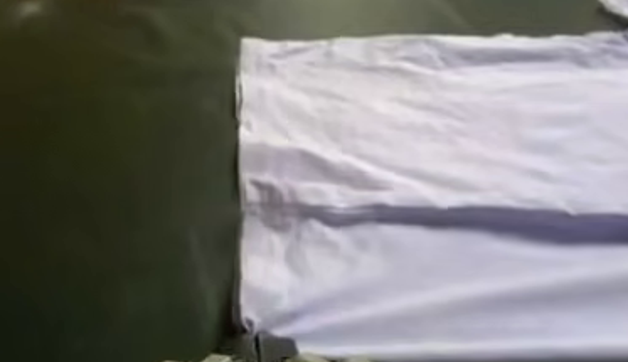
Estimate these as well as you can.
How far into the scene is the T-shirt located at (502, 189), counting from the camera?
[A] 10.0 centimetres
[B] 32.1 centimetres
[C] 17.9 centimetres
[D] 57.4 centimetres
B
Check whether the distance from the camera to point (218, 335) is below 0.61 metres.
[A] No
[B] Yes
B
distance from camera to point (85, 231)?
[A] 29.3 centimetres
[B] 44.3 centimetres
A
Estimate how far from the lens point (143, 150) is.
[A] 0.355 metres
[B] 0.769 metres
A
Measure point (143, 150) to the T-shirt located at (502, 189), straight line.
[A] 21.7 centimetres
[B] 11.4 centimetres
A
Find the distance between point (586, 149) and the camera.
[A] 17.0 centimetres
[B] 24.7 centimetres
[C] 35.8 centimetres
C
